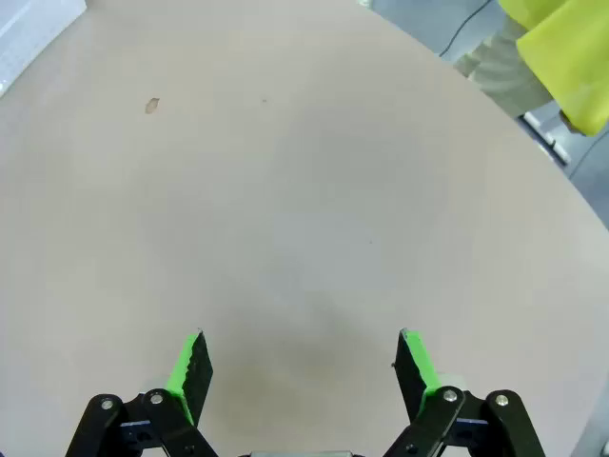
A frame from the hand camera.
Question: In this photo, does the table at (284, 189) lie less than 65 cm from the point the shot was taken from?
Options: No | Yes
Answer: Yes

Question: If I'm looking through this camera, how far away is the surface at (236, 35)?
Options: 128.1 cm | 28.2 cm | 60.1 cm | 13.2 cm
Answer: 28.2 cm

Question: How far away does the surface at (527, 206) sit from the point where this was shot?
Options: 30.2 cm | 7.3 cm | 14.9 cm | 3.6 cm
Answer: 30.2 cm

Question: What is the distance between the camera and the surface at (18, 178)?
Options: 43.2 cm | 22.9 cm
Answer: 22.9 cm

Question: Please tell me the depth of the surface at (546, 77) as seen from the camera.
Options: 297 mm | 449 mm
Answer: 449 mm

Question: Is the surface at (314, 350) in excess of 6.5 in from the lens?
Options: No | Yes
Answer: Yes

